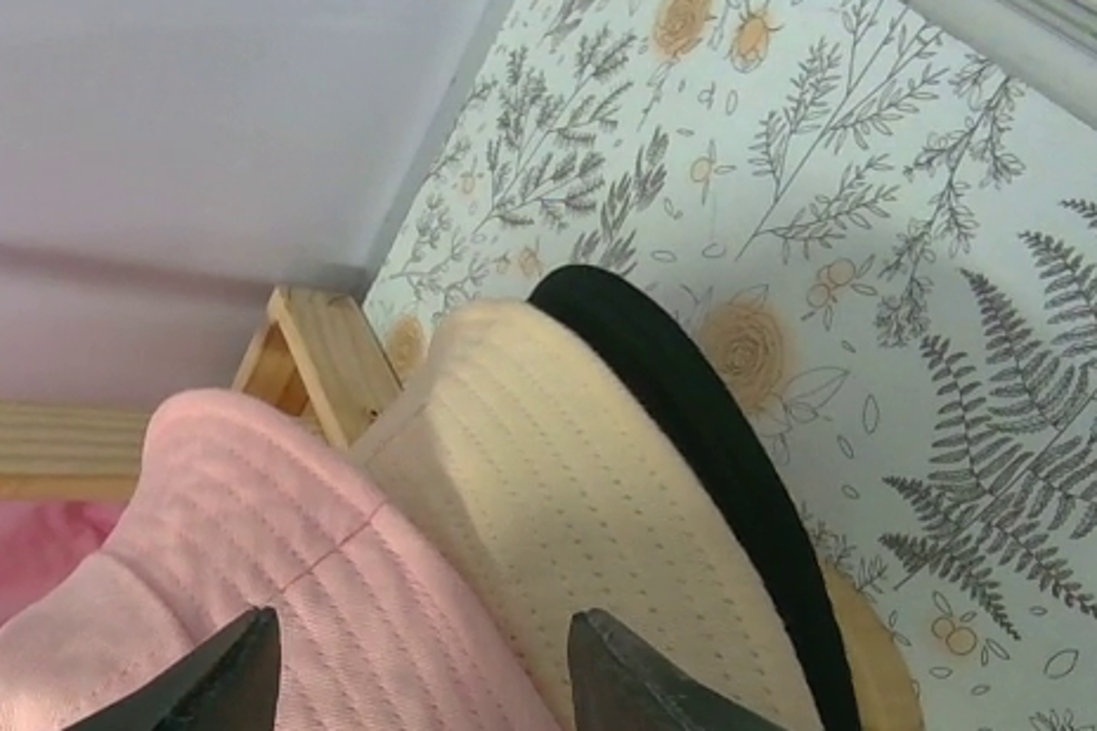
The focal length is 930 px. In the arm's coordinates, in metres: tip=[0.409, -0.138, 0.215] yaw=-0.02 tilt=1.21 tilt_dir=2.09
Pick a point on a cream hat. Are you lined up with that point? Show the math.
Cream hat: at (606, 488)
Going straight down, the gripper lands at: (999, 585)
Error right in the image ≈ 0.000 m
Error up in the image ≈ 0.023 m
Image right, in the arm's axes = (cos(yaw), sin(yaw)) = (cos(-0.02), sin(-0.02)) = (1.000, -0.020)
Image up, in the arm's axes = (-sin(yaw), cos(yaw)) = (0.020, 1.000)
Move = error right · image right + error up · image up = 0.000 · (1.000, -0.020) + 0.023 · (0.020, 1.000) = (0.000, 0.023) m
Target = tip + move = (0.409, -0.138) + (0.000, 0.023) = (0.409, -0.115) m
Distance to move = √(0.000² + 0.023²) = 0.023 m
Lined up (within 0.02 m)? 0.023 ≥ 0.02, so no
